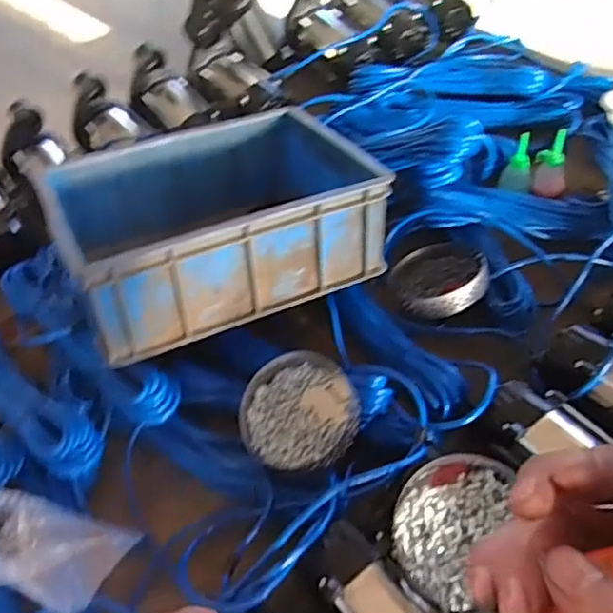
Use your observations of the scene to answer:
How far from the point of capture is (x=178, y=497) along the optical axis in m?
0.728

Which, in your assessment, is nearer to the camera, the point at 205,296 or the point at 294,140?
the point at 205,296

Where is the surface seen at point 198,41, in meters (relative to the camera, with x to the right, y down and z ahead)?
(-0.207, -0.507, 1.201)

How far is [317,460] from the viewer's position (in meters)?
0.706

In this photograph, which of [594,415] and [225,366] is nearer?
[594,415]

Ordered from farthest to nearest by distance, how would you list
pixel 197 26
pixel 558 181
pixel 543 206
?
1. pixel 197 26
2. pixel 558 181
3. pixel 543 206

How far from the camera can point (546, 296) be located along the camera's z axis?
90.4cm

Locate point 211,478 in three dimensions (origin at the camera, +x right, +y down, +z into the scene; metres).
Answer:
(-0.111, 0.201, 0.727)

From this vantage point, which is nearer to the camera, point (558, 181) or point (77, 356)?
point (77, 356)

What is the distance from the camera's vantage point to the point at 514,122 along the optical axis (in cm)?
117.5

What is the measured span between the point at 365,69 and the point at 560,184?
17.15 inches

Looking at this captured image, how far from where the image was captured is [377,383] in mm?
763

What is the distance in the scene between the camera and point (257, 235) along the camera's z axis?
74.2 centimetres

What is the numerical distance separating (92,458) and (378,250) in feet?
1.476

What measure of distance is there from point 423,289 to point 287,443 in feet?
1.073

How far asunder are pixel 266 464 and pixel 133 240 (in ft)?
1.456

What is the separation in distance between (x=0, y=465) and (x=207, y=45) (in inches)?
34.44

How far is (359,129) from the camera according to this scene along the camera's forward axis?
1.195 metres

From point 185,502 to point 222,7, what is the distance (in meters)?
0.943

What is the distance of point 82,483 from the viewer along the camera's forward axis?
0.744 m

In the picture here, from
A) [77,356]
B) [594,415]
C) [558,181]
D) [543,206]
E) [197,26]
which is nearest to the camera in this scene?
[594,415]

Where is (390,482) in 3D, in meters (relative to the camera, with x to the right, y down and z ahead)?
(0.091, 0.190, 0.681)

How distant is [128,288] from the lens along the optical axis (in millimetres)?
706
